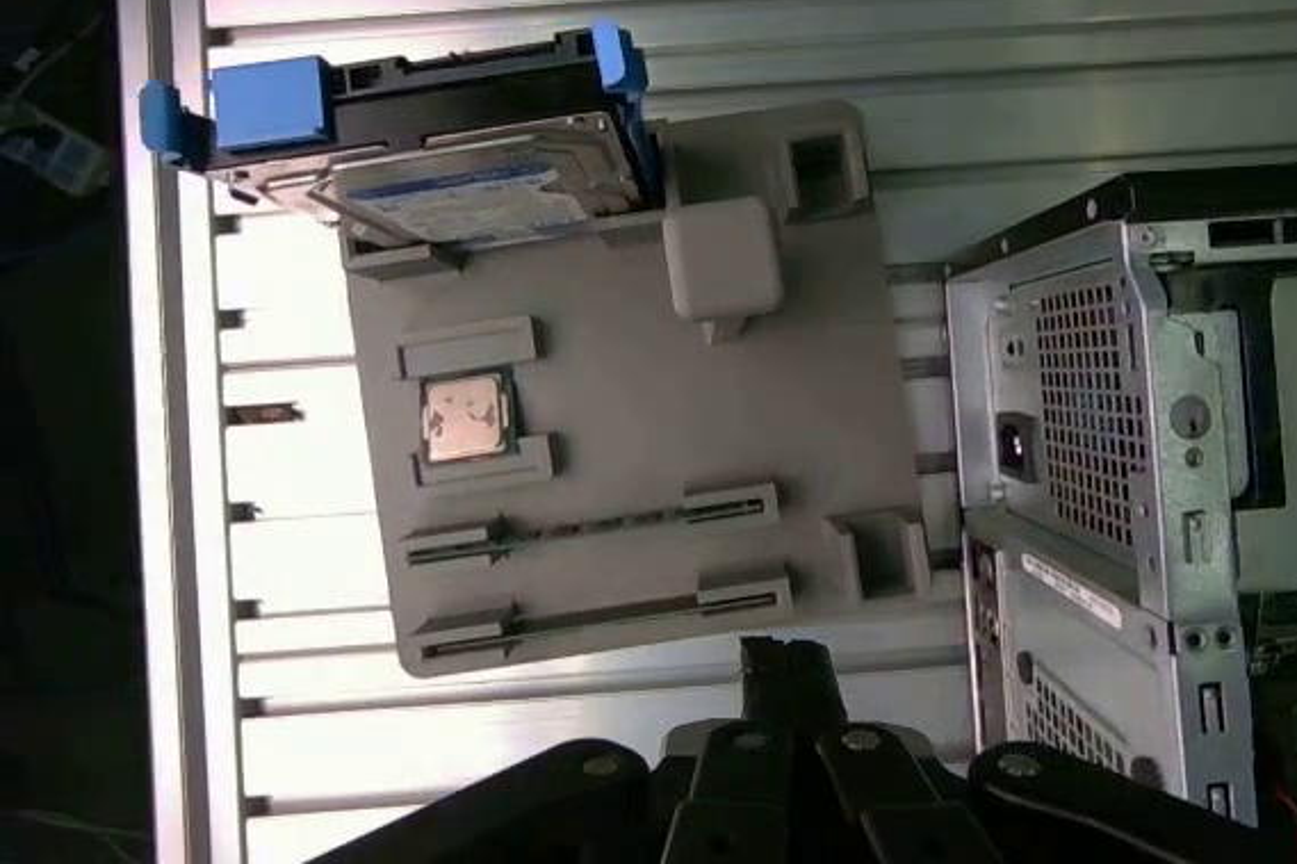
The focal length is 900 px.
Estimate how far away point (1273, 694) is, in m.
0.35
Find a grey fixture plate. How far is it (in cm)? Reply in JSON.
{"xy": [618, 500], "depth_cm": 36.3}
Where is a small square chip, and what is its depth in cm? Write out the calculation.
Position in the image: (470, 413)
Opposite edges: (423, 424), (509, 412)
Apparent size = sqrt((509 - 423)^2 + (424 - 412)^2) = 87 px
Real size ≈ 3.4 cm
Depth = focal length * real size / apparent size = 900 * 3.4 / 87 = 35.2 cm
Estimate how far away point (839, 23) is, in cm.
38.1
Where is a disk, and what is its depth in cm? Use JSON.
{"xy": [447, 172], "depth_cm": 24.4}
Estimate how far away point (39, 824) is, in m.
1.17
